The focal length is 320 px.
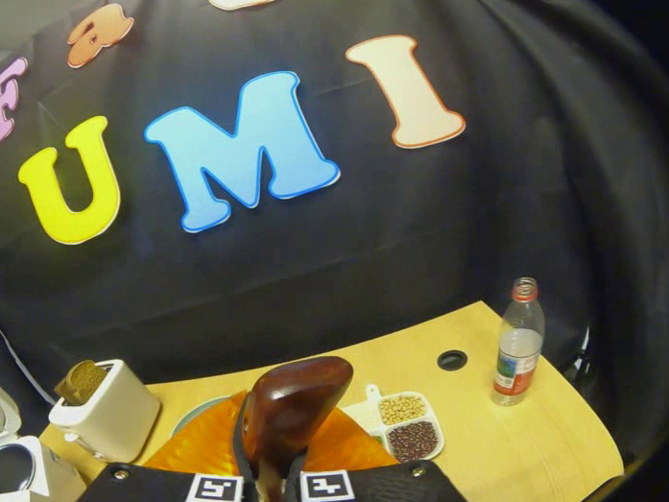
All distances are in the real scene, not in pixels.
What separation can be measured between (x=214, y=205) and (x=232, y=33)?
465mm

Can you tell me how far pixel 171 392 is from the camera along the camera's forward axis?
585 mm

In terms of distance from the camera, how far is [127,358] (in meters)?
0.61

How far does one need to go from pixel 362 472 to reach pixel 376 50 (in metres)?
0.73

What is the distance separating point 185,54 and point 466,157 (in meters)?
0.66

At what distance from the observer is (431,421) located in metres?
0.37

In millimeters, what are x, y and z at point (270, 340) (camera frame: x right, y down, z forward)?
(-135, 221, 638)

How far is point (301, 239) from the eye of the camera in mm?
596

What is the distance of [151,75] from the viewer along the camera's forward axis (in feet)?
1.62

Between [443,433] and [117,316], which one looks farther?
[117,316]

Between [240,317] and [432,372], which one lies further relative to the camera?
[240,317]

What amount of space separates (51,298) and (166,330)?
1.202ft

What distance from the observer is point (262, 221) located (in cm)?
58.1

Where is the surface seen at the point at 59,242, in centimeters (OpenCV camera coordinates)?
(-65.3, -3.2, 52.9)

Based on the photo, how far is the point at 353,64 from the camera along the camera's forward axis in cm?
53.9

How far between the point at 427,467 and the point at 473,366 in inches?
18.96

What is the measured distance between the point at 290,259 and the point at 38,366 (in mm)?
897

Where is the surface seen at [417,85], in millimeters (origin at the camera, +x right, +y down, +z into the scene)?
(194, -387, 550)

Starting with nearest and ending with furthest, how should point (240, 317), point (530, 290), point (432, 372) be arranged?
1. point (530, 290)
2. point (432, 372)
3. point (240, 317)

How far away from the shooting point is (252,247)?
590 millimetres

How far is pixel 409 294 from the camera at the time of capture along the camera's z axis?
64.3 centimetres

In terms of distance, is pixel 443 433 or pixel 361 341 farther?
pixel 361 341

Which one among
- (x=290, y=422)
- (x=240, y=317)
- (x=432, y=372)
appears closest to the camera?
(x=290, y=422)
